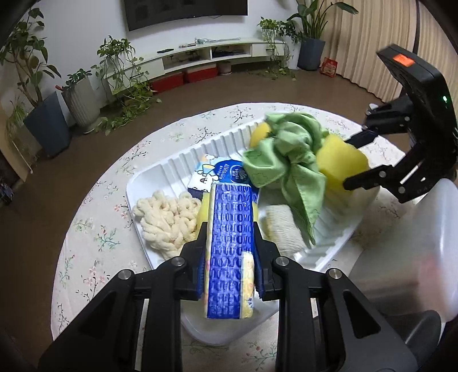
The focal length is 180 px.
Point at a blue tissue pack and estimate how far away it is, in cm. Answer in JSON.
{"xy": [229, 246], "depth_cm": 8.6}
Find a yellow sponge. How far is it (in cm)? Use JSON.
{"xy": [341, 163], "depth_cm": 16.9}
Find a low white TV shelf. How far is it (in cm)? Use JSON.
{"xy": [200, 57], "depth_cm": 149.2}
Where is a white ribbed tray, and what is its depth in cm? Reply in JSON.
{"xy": [200, 149], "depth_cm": 21.9}
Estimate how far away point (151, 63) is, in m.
1.14
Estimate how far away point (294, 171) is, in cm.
16.0
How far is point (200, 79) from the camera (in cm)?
162.3
